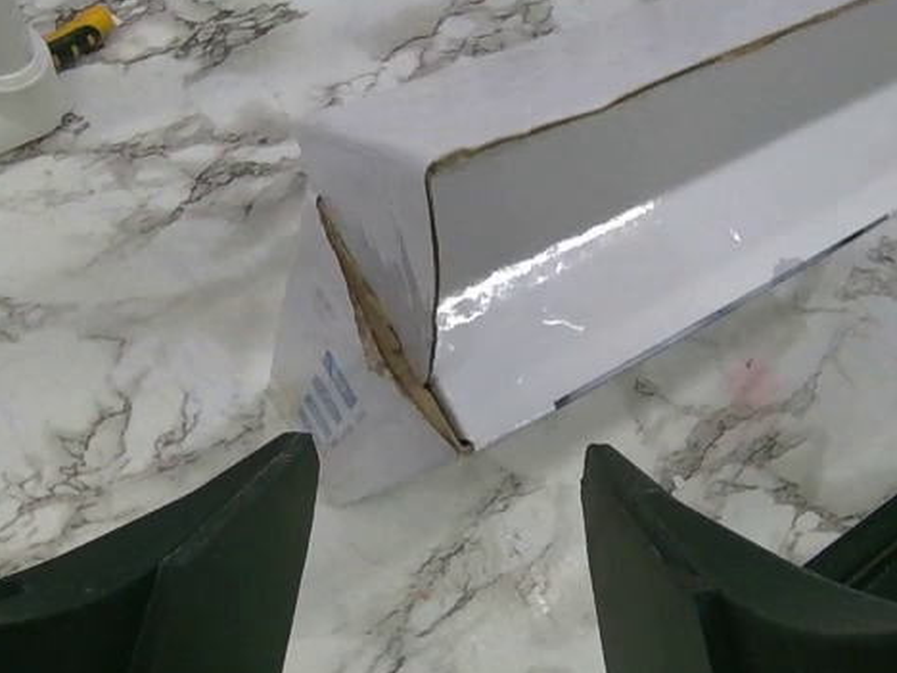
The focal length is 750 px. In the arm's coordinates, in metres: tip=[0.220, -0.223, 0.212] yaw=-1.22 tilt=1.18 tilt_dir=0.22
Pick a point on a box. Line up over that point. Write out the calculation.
Box: at (549, 206)
Going straight down, the gripper lands at: (442, 462)
Error right in the image: about 0.019 m
Error up in the image: about 0.054 m
Image right, in the arm's axes = (cos(yaw), sin(yaw)) = (cos(-1.22), sin(-1.22)) = (0.344, -0.939)
Image up, in the arm's axes = (-sin(yaw), cos(yaw)) = (0.939, 0.344)
Move = error right * image right + error up * image up = 0.019 * (0.344, -0.939) + 0.054 * (0.939, 0.344) = (0.057, 0.001) m
New position = tip + move = (0.220, -0.223) + (0.057, 0.001) = (0.277, -0.222) m
Distance to move = sqrt(0.057^2 + 0.001^2) = 0.057 m
Already lined up (within 0.02 m)? 0.057 >= 0.02, so no
